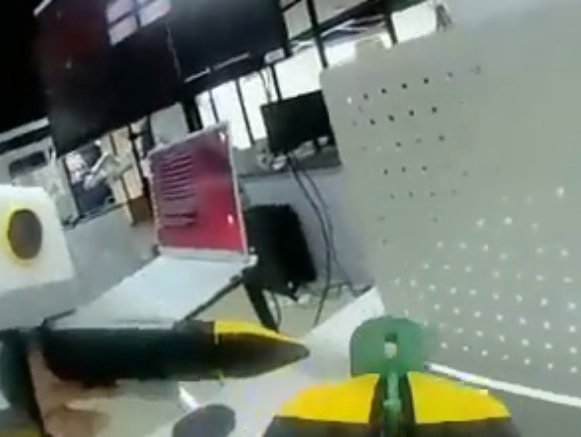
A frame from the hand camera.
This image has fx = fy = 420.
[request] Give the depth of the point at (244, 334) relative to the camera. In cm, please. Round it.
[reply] Approx. 20 centimetres
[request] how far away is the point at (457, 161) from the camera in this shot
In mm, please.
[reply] Approx. 338 millimetres
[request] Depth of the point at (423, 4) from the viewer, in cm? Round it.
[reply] Approx. 339 centimetres
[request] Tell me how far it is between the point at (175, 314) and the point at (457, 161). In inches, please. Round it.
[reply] Approx. 20 inches
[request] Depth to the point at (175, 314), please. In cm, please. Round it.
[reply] Approx. 65 centimetres
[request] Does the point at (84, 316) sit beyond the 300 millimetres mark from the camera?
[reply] No
